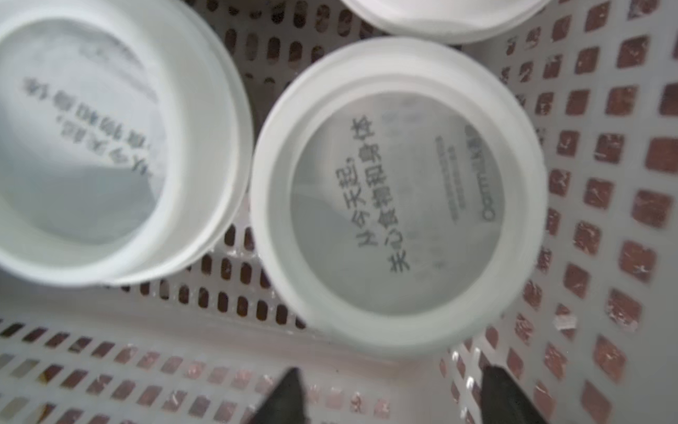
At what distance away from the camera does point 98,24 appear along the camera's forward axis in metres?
0.084

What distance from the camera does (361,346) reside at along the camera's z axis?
0.285 ft

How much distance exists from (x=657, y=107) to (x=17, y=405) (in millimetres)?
222

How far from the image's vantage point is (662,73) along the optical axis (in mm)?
63

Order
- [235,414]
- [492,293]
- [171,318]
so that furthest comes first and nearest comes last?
1. [171,318]
2. [235,414]
3. [492,293]

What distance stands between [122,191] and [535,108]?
0.120 meters

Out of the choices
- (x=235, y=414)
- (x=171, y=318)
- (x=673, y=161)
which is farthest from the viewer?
(x=171, y=318)

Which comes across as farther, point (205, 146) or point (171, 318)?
point (171, 318)

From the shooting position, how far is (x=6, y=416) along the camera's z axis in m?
0.152

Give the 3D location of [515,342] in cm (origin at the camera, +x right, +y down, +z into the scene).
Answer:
(5.4, 3.7, 10.4)

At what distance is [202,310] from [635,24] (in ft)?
0.638

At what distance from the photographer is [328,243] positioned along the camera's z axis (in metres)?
0.089

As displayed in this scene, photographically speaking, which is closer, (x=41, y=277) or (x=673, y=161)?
(x=673, y=161)

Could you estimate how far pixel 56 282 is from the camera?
0.096 m

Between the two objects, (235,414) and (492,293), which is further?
(235,414)

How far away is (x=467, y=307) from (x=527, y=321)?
3.2 centimetres

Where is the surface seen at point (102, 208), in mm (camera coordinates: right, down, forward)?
(-59, -2, 99)

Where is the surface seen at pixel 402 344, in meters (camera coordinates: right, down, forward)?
(0.016, 0.029, 0.086)

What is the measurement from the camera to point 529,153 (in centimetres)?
7.1

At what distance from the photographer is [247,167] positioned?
92mm

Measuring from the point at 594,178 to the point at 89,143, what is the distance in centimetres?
12.8

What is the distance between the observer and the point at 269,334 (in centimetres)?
18.1

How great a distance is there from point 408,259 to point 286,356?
0.363 ft
